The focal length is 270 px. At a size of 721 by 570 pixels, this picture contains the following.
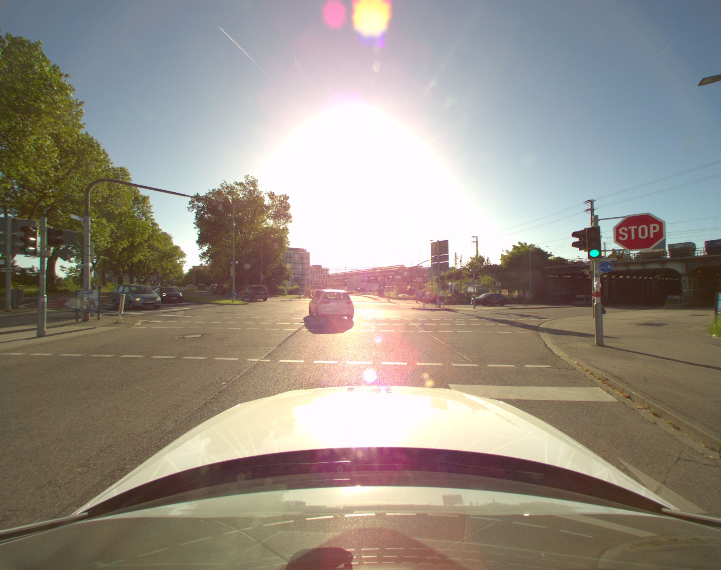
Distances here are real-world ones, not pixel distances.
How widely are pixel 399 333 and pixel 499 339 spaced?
3.00m

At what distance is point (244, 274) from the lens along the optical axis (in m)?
49.2

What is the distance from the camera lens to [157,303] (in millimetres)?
18484

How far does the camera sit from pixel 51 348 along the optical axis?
658 cm

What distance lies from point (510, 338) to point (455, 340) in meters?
1.78

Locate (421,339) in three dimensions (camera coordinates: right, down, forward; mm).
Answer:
(1653, 1615, 7925)

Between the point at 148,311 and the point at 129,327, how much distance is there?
27.7 ft

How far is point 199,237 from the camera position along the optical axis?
48774 millimetres

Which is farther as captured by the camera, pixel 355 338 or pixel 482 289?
pixel 482 289

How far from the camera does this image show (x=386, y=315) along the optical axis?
15433 millimetres

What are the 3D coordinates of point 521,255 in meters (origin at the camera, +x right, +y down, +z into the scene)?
(26.42, -4.61, 45.68)

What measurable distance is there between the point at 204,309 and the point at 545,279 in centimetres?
4619

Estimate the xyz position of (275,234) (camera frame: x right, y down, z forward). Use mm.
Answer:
(-18469, -9916, 55163)

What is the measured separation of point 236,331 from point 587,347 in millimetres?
10262

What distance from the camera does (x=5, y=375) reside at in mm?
4635

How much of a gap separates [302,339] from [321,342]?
74cm

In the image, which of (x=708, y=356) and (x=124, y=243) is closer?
(x=708, y=356)

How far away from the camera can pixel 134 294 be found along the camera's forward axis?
701 inches

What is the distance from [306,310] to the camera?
18198 millimetres

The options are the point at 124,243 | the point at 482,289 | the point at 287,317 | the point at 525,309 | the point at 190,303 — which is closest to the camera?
the point at 287,317

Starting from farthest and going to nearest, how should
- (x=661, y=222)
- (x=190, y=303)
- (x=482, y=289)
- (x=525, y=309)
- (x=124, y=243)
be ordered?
1. (x=124, y=243)
2. (x=482, y=289)
3. (x=190, y=303)
4. (x=525, y=309)
5. (x=661, y=222)

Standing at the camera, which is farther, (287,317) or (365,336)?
(287,317)

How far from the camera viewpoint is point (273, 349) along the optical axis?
6.65 metres
